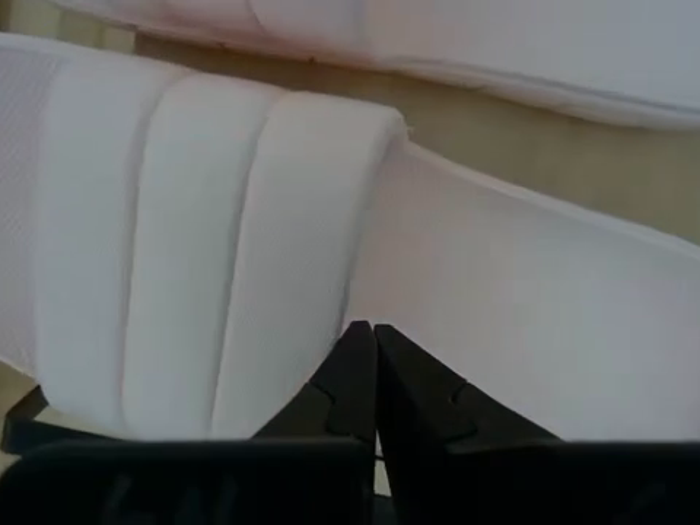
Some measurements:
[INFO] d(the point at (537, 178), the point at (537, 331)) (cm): 19.8
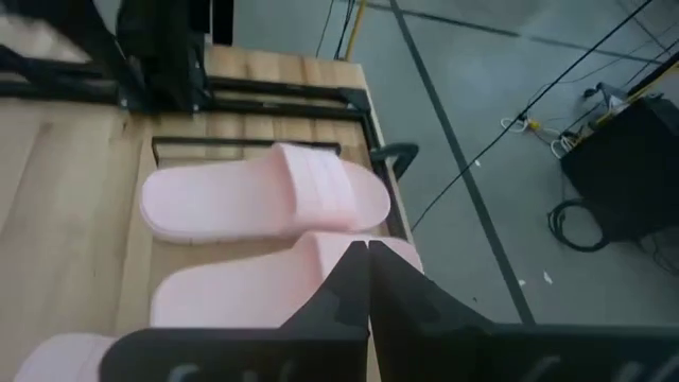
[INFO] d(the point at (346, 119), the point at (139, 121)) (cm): 36.5
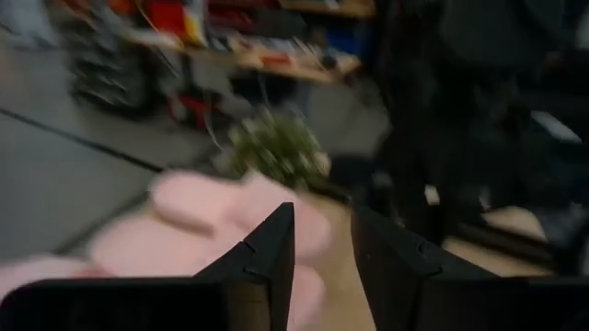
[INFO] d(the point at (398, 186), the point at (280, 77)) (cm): 252.5
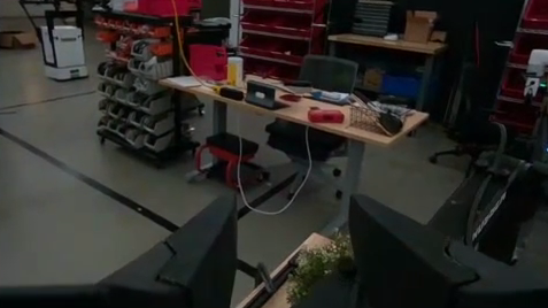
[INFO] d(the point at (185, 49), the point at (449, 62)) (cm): 335.2
